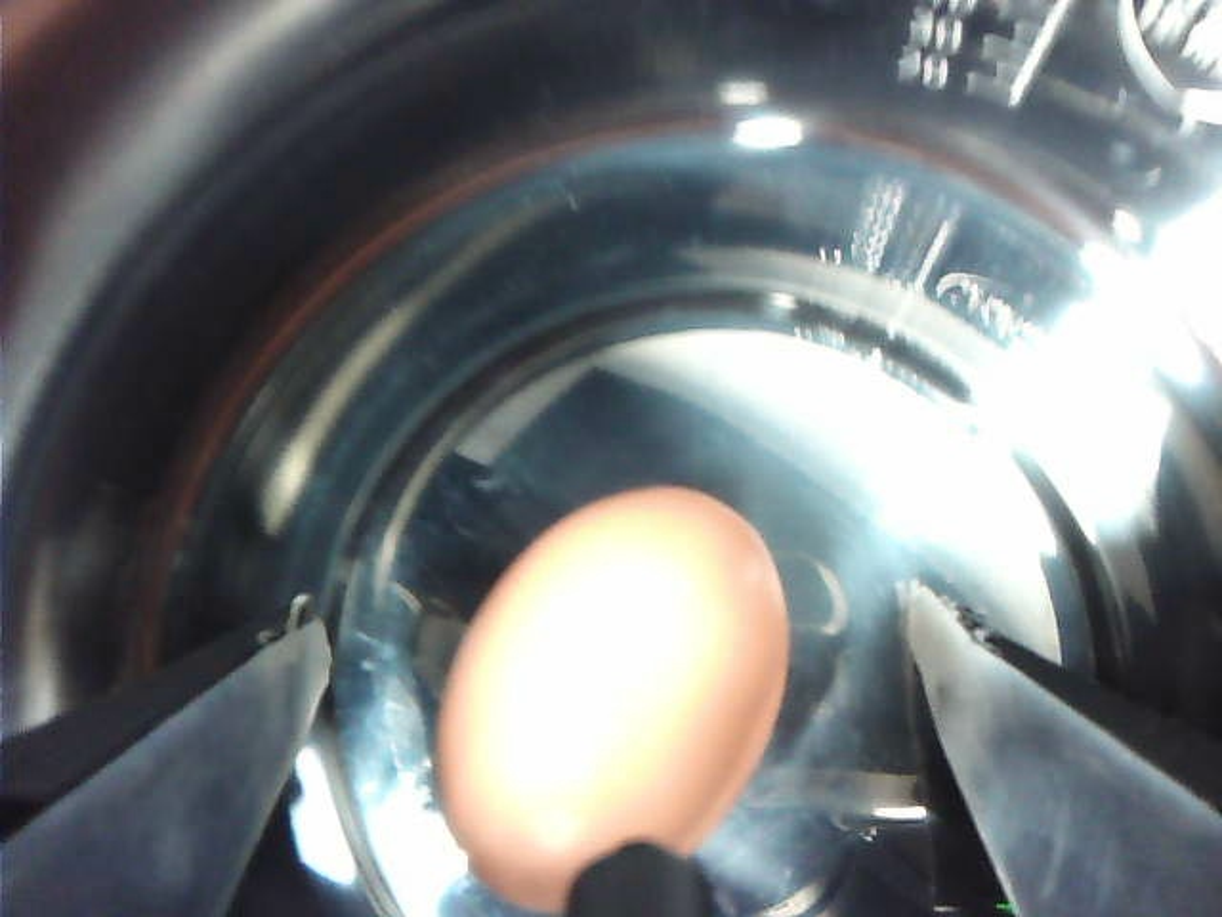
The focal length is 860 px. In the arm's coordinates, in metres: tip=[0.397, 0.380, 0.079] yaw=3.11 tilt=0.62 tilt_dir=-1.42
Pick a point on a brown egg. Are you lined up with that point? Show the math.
Brown egg: pixel (617, 682)
Where the gripper would land if lowered straight down: (625, 622)
Gap right in the image ≈ 0.003 m
Gap up in the image ≈ -0.009 m
Image right, in the arm's axes = (cos(yaw), sin(yaw)) = (cos(3.11), sin(3.11)) = (-1.000, 0.032)
Image up, in the arm's axes = (-sin(yaw), cos(yaw)) = (-0.032, -1.000)
Move = gap right · image right + gap up · image up = 0.003 · (-1.000, 0.032) + (-0.009) · (-0.032, -1.000) = (-0.003, 0.009) m
Target = tip + move = (0.397, 0.380) + (-0.003, 0.009) = (0.394, 0.389) m
Length of the move = √((-0.003)² + 0.009²) = 0.009 m
Lined up (within 0.02 m)? 0.009 < 0.02, so yes
